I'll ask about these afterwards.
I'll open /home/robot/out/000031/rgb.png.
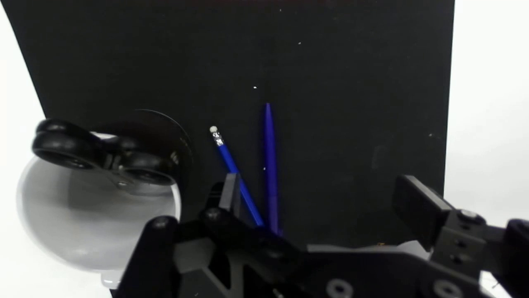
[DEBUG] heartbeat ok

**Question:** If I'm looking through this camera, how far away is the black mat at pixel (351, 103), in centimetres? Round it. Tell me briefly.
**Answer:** Approximately 27 cm.

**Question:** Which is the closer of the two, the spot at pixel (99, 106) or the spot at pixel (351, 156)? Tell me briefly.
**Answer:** Looks like the spot at pixel (99, 106).

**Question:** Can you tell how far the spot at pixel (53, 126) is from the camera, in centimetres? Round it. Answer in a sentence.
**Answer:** Its depth is about 12 cm.

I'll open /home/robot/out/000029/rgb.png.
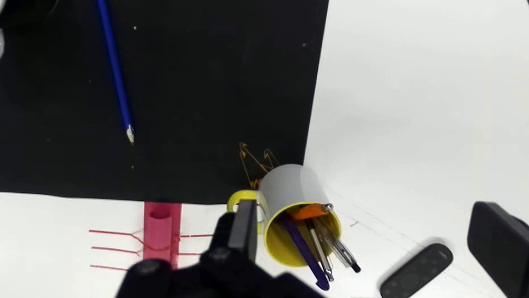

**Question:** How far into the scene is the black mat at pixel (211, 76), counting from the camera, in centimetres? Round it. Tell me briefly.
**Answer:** Looks like 43 cm.

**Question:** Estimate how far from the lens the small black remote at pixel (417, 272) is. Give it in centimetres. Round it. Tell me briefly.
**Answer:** 54 cm.

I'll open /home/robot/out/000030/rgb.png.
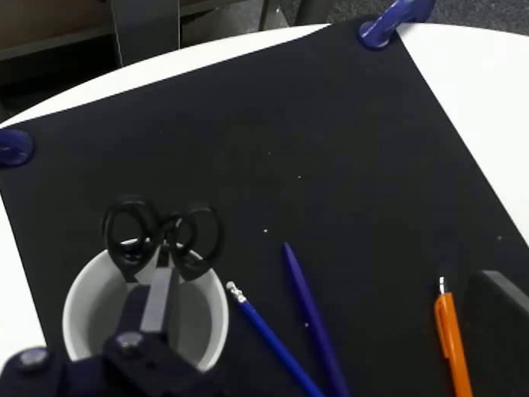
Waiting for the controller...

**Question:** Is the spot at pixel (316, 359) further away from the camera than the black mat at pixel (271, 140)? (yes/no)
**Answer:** No

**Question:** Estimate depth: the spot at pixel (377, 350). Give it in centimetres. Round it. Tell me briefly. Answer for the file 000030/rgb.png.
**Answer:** Approximately 39 cm.

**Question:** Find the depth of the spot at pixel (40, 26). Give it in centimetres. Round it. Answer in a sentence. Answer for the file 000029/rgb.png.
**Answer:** It's roughly 40 cm from the lens.

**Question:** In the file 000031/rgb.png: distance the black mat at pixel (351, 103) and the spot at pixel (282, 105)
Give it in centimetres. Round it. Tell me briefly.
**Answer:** Estimated: 7 cm.

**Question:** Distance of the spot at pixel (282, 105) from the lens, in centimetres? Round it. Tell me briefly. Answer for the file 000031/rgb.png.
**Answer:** Estimated at 26 cm.

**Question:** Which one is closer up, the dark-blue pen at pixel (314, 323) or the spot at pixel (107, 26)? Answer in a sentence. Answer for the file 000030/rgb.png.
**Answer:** Pretty sure it's the dark-blue pen at pixel (314, 323).

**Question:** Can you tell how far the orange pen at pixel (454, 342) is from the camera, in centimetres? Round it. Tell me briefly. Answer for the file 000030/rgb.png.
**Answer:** Close to 39 cm.

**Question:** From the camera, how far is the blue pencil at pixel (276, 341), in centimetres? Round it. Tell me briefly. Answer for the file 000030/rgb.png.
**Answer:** Depth: 37 cm.

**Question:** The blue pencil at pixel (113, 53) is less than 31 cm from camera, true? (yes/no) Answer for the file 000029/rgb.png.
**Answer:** No

